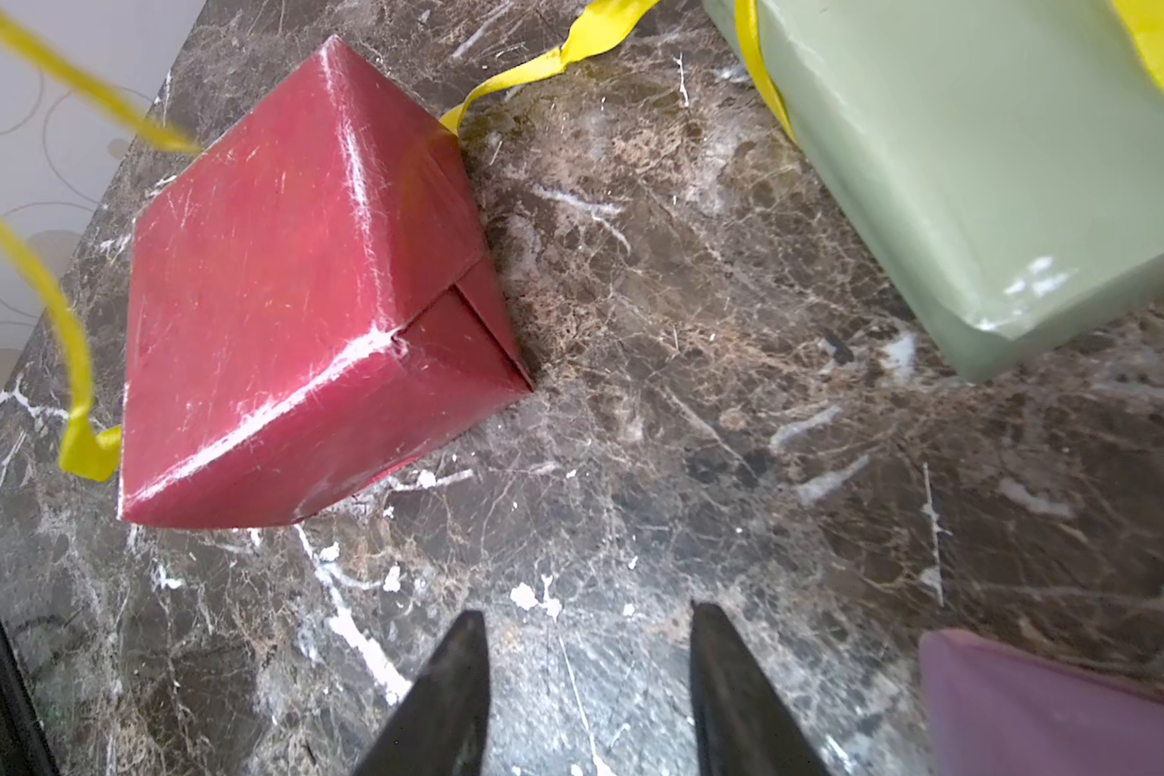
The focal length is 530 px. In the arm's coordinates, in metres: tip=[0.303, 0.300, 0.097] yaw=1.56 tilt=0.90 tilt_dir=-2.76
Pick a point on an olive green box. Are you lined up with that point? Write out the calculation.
Olive green box: at (981, 173)
Spot straight below the gripper: (705, 593)
Error right in the image ≈ 0.078 m
Error up in the image ≈ 0.082 m
Image right, in the arm's axes = (cos(yaw), sin(yaw)) = (cos(1.56), sin(1.56)) = (0.011, 1.000)
Image up, in the arm's axes = (-sin(yaw), cos(yaw)) = (-1.000, 0.011)
Move = error right × image right + error up × image up = 0.078 × (0.011, 1.000) + 0.082 × (-1.000, 0.011) = (-0.081, 0.079) m
New position = tip + move = (0.303, 0.300) + (-0.081, 0.079) = (0.222, 0.379) m
Distance to move = √((-0.081)² + 0.079²) = 0.113 m
Lined up (within 0.02 m)? 0.113 ≥ 0.02, so no
